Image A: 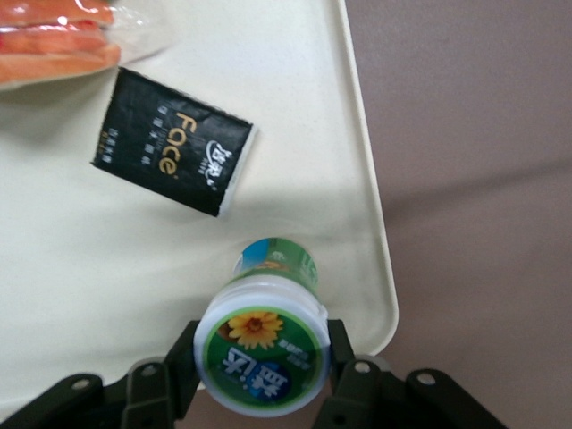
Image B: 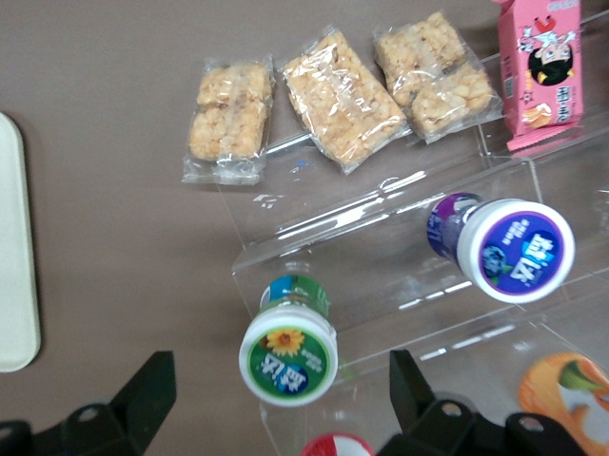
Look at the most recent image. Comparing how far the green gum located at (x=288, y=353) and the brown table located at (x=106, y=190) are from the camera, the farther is the brown table.
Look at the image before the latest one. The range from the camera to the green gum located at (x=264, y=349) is 13.1 cm.
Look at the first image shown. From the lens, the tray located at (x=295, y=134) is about 19.8 cm away.
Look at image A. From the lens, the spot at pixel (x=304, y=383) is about 13.3 cm away.
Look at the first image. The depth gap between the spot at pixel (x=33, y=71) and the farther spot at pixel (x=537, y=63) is 3.7 cm.
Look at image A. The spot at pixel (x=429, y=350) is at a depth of 22.9 cm.
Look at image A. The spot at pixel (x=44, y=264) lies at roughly 22.5 cm from the camera.
